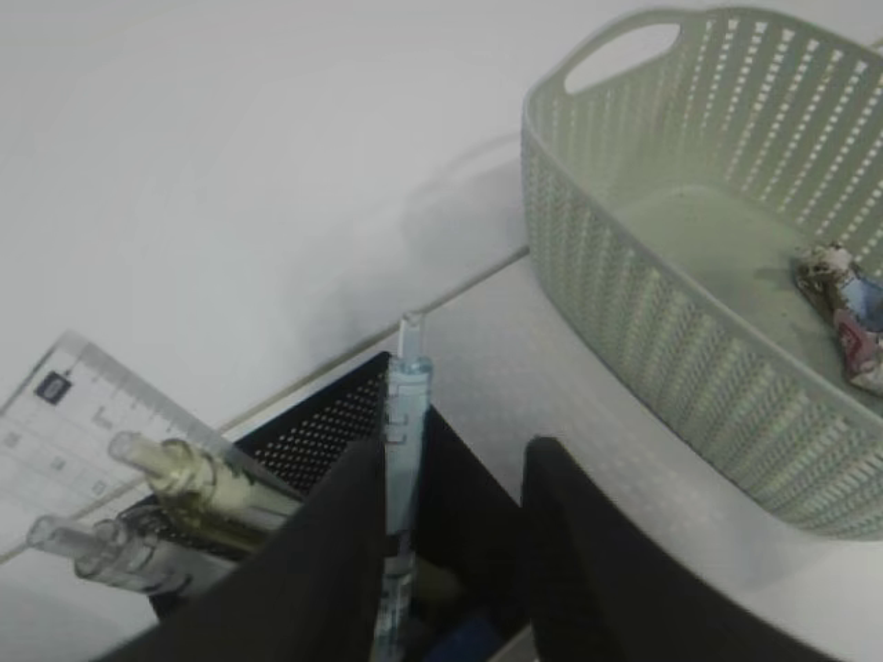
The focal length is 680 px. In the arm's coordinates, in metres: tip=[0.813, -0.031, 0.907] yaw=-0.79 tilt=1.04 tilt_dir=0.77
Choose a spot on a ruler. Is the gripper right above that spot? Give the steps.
Ruler: pixel (76, 415)
Going straight down, the gripper lands at: (449, 568)
Gap right in the image ≈ -0.068 m
Gap up in the image ≈ 0.011 m
Image right, in the arm's axes = (cos(yaw), sin(yaw)) = (cos(-0.79), sin(-0.79)) = (0.704, -0.710)
Image up, in the arm's axes = (-sin(yaw), cos(yaw)) = (0.710, 0.704)
Move = gap right × image right + gap up × image up = -0.068 × (0.704, -0.710) + 0.011 × (0.710, 0.704) = (-0.040, 0.056) m
Target = tip + move = (0.813, -0.031) + (-0.040, 0.056) = (0.773, 0.025) m
Distance to move = √((-0.040)² + 0.056²) = 0.069 m
Lined up (within 0.02 m)? 0.069 ≥ 0.02, so no
